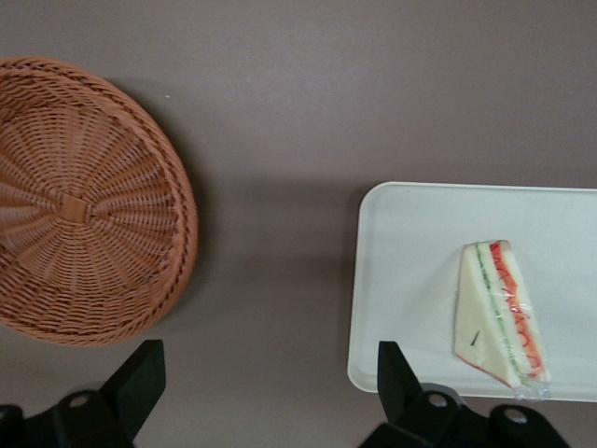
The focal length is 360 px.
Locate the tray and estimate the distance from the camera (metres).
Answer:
(410, 281), 0.418 metres

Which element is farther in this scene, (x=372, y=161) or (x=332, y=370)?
(x=332, y=370)

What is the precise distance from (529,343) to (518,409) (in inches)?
11.77

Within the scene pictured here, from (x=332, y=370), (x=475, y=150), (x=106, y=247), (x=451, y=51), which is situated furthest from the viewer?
(x=332, y=370)

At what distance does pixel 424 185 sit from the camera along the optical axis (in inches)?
15.13

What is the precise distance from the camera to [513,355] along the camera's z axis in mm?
339

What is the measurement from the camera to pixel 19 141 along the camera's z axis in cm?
37.7

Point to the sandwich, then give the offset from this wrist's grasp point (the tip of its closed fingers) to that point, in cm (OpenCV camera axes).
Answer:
(499,318), offset (21.0, 3.7, 19.5)

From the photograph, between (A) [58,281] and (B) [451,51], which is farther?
(A) [58,281]

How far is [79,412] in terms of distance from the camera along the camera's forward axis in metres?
0.10

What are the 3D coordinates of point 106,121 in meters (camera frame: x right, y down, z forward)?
(-0.199, -0.110, 0.369)

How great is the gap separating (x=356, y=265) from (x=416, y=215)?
87mm

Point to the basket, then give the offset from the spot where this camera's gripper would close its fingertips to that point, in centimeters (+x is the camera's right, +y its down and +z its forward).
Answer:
[85,206], offset (-22.3, -7.7, 22.8)

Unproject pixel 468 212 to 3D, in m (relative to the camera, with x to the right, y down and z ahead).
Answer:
(0.183, -0.018, 0.393)

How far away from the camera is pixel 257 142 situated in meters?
0.38

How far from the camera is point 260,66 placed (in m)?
0.36

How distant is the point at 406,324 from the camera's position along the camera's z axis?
0.43 meters

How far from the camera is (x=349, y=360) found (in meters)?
0.44

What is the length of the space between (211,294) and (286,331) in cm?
10.2

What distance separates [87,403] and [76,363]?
17.80 inches
